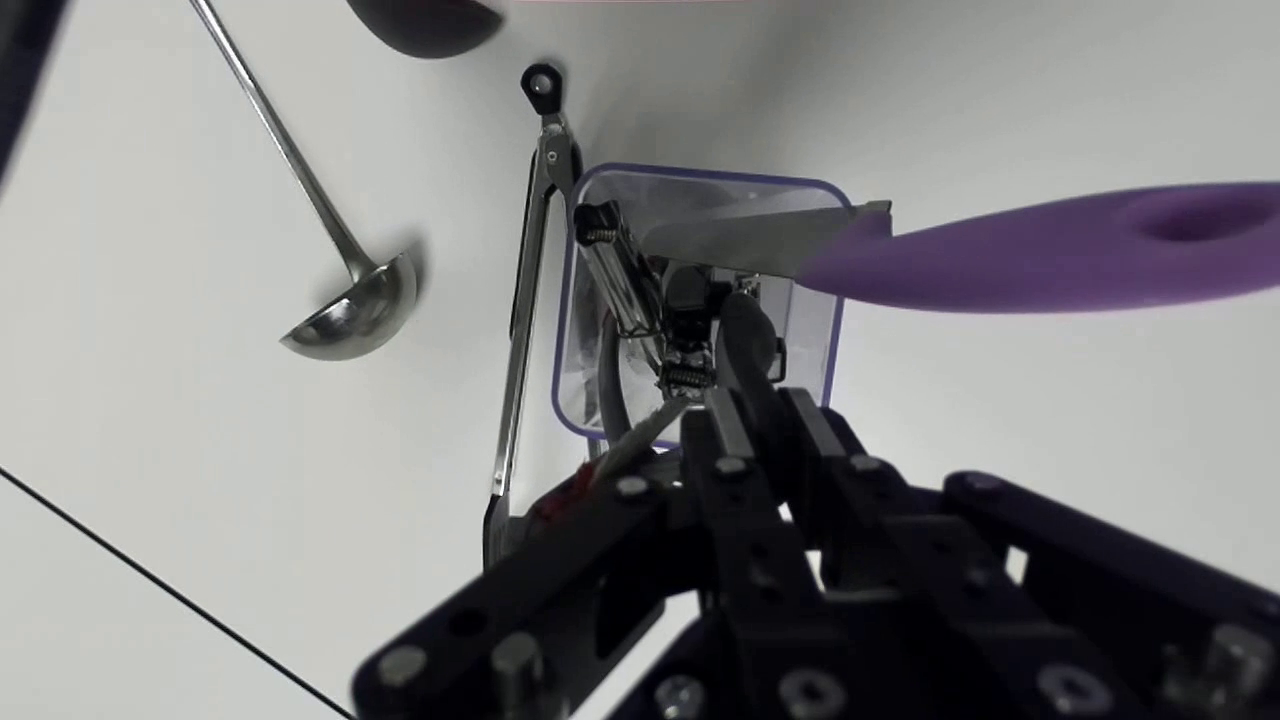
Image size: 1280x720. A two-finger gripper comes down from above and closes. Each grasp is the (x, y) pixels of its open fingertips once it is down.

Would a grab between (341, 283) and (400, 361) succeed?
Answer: Yes

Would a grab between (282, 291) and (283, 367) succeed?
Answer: No

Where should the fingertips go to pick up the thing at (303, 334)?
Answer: [[335, 276], [400, 374]]

